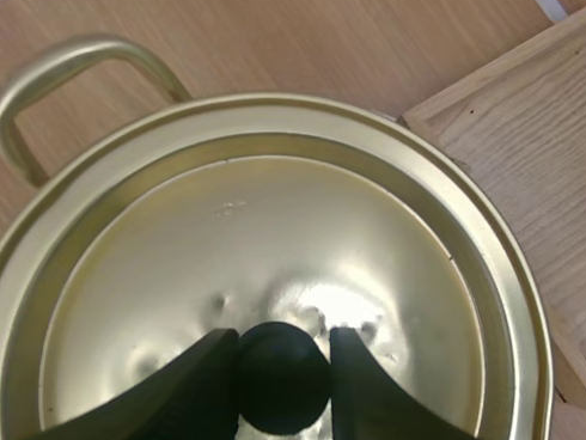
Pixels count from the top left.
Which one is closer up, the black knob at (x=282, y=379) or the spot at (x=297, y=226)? the black knob at (x=282, y=379)
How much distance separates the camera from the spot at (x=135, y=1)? 23 cm
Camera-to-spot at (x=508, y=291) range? 15 cm
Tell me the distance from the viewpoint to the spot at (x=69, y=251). 14 cm
